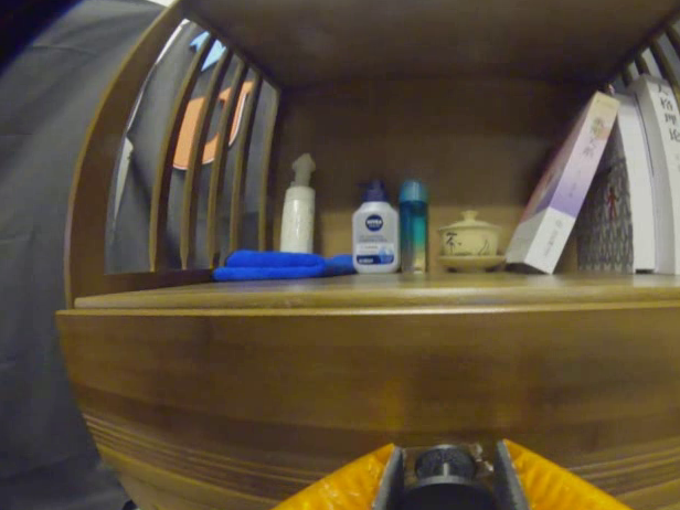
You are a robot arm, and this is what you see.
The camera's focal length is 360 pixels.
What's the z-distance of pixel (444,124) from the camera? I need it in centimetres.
About 48.2 centimetres
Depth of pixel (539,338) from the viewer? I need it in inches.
About 4.4 inches
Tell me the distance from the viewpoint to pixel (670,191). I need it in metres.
About 0.223 metres
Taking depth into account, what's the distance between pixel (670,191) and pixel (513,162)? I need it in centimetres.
About 24.6 centimetres
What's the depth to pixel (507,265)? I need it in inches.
About 14.7 inches
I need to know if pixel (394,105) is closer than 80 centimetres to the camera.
Yes
